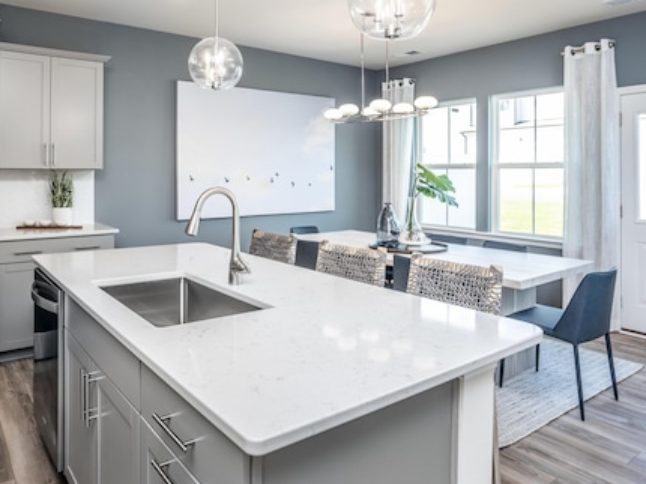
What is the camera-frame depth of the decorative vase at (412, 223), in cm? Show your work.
Edges: (410, 196), (423, 245)
Physical span across the view ≈ 38.8 cm
Apparent span = √((423 - 410)² + (245 - 196)²) = 51 px
Focal length ≈ 510 px
Distance = focal length · physical span / apparent span = 510 · 38.8 / 51 = 388.0 cm
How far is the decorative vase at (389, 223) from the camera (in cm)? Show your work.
Edges: (385, 202), (388, 242)
Physical span across the view ≈ 31.9 cm
Apparent span = √((388 - 385)² + (242 - 202)²) = 40 px
Distance = focal length · physical span / apparent span = 510 · 31.9 / 40 = 406.7 cm
